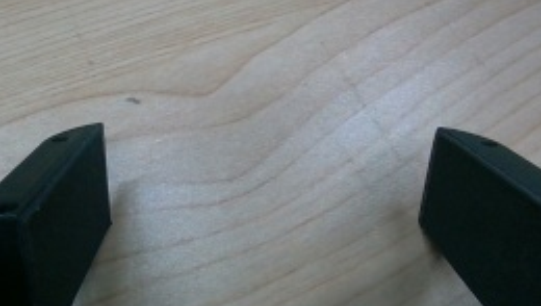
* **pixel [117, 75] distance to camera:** 11.8 cm
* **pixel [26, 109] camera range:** 11.1 cm
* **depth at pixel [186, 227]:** 10.2 cm
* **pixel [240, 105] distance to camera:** 11.8 cm
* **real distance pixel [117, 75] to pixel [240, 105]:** 3.4 cm
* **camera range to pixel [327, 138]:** 11.6 cm
